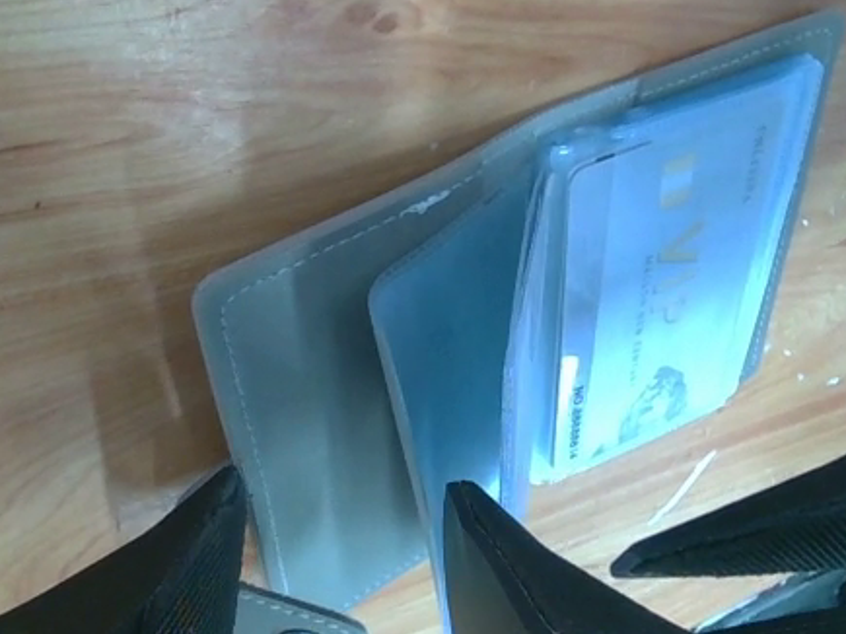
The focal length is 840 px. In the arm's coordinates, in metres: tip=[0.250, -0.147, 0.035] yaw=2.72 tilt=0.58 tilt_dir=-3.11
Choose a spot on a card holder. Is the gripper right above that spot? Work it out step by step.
Card holder: pixel (378, 327)
Spot straight below the gripper: (291, 423)
Error right in the image ≈ 0.015 m
Error up in the image ≈ 0.021 m
Image right, in the arm's axes = (cos(yaw), sin(yaw)) = (cos(2.72), sin(2.72)) = (-0.912, 0.409)
Image up, in the arm's axes = (-sin(yaw), cos(yaw)) = (-0.409, -0.912)
Move = error right × image right + error up × image up = 0.015 × (-0.912, 0.409) + 0.021 × (-0.409, -0.912) = (-0.022, -0.013) m
Goal = tip + move = (0.250, -0.147) + (-0.022, -0.013) = (0.228, -0.160) m
Distance to move = √((-0.022)² + (-0.013)²) = 0.026 m
Lined up (within 0.02 m)? 0.026 ≥ 0.02, so no
